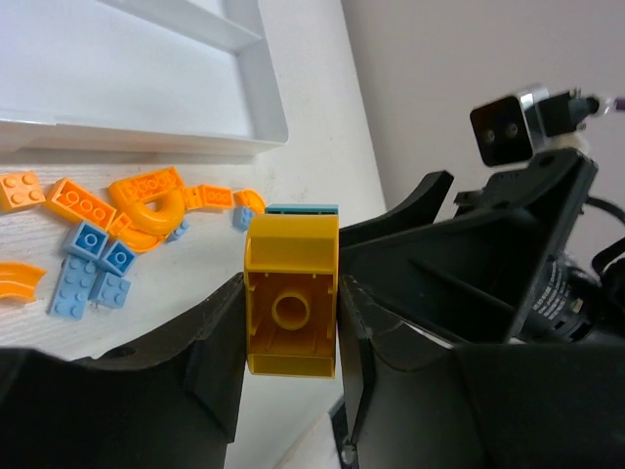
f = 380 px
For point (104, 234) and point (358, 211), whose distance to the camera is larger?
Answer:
point (358, 211)
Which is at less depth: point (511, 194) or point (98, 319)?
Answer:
point (511, 194)
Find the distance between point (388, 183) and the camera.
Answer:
72.4 centimeters
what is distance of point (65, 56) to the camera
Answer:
21.8 centimeters
